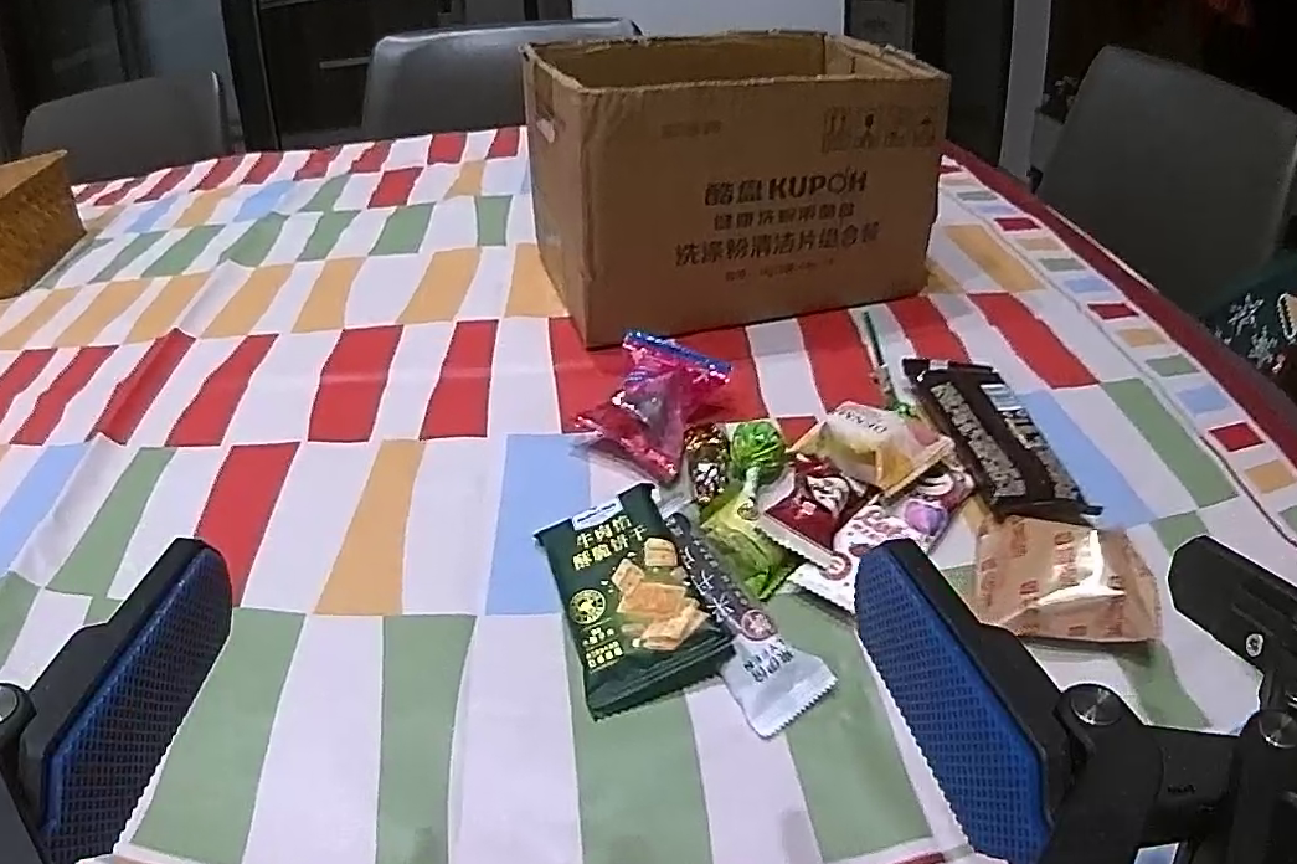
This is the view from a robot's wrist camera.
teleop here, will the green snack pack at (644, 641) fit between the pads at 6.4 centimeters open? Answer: yes
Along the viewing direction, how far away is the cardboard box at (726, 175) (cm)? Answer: 39.1 centimeters
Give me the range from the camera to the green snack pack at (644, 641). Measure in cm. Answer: 24.5 centimeters
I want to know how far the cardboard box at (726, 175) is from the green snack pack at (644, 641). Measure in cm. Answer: 24.7 centimeters
